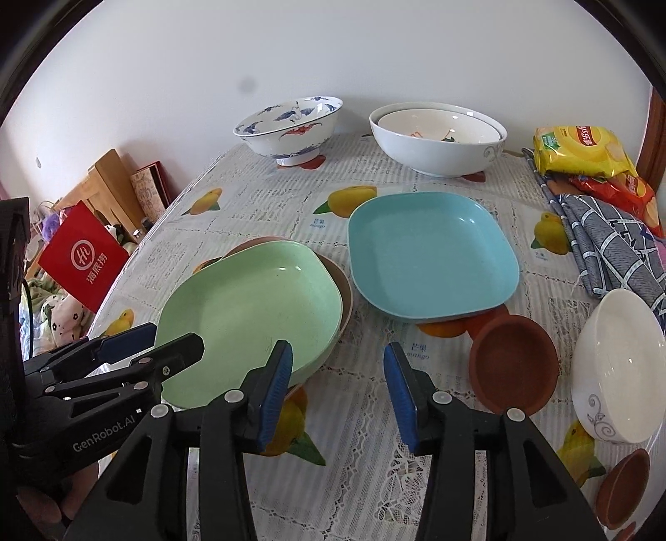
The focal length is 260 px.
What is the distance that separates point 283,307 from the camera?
201 mm

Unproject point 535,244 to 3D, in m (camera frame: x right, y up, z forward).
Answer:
(0.214, 0.043, 0.216)

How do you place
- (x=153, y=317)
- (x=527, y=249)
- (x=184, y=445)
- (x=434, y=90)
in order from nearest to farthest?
(x=184, y=445) < (x=527, y=249) < (x=153, y=317) < (x=434, y=90)

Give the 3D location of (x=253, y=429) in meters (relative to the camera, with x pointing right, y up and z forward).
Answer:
(-0.025, -0.043, 0.064)

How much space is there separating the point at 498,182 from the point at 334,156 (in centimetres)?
25.6

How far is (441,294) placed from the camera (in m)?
0.202

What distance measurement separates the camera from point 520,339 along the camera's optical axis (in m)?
0.146

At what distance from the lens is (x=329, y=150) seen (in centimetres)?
39.5

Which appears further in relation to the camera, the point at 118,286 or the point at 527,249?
the point at 118,286

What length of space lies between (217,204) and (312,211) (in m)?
0.169

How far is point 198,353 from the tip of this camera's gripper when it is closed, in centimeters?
9.1

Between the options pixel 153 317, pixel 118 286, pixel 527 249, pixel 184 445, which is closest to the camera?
pixel 184 445

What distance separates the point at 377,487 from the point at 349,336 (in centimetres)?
11.6

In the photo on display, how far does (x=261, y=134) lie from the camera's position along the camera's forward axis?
290mm

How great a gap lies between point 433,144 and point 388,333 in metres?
0.205

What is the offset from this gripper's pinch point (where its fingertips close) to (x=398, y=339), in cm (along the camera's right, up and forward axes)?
(4.5, -0.5, 5.8)

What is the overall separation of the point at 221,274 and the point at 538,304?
281 millimetres

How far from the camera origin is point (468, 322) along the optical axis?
186 millimetres

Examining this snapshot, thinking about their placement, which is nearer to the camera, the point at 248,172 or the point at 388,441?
the point at 388,441

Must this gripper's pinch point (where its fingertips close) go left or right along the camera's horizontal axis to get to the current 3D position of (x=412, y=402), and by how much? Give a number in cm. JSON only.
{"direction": "right", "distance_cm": 2.2}

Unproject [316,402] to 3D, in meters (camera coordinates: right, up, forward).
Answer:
(-0.015, -0.084, 0.169)

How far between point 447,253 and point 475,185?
0.144 metres

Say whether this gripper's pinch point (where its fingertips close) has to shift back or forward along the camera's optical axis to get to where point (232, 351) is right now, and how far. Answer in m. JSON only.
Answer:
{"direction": "forward", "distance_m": 0.044}

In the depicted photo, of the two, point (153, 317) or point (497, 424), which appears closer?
point (497, 424)

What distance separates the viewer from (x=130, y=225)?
65.4 centimetres

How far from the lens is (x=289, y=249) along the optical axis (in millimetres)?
211

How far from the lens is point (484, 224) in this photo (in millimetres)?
215
